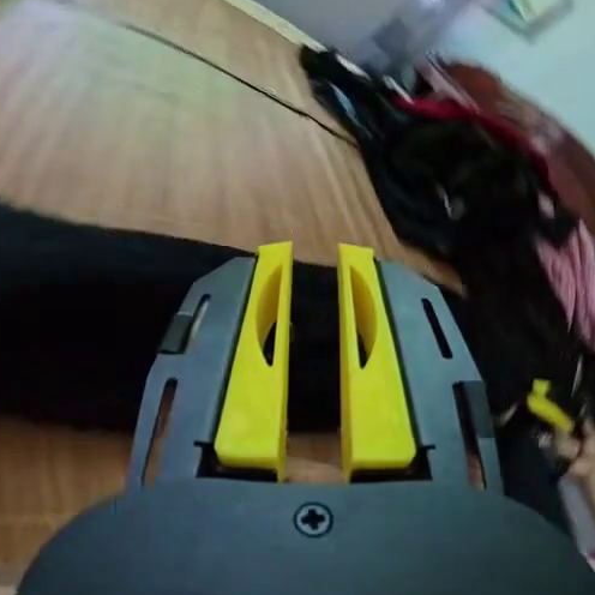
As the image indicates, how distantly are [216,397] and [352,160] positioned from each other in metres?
0.720

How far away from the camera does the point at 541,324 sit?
0.686 metres

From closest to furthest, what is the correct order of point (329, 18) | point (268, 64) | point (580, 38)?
point (268, 64), point (580, 38), point (329, 18)

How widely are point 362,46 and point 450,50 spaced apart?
0.650 metres

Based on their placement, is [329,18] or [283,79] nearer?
[283,79]

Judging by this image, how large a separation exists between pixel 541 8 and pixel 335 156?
2.150 m

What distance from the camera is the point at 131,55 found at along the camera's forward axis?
39.2cm

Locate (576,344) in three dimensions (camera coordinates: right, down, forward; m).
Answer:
(0.717, 0.145, 0.696)

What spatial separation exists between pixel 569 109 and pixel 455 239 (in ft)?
4.685

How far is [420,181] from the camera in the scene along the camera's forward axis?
75.8 centimetres

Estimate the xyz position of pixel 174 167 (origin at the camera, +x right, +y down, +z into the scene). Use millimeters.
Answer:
(-142, -144, 352)

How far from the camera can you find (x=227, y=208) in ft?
1.234

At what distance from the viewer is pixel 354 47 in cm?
197.6

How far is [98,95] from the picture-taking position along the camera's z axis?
0.322 meters

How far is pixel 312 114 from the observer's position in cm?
69.6

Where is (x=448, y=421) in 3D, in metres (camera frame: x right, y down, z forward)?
(0.033, 0.028, 0.068)

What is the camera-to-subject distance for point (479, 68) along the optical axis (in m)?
1.587

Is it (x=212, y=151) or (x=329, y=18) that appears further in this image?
(x=329, y=18)

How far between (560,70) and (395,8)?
120.1cm

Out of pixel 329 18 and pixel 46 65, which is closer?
pixel 46 65

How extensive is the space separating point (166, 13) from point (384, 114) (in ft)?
1.914

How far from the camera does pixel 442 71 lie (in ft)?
5.771

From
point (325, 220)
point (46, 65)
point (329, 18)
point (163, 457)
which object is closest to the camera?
point (163, 457)
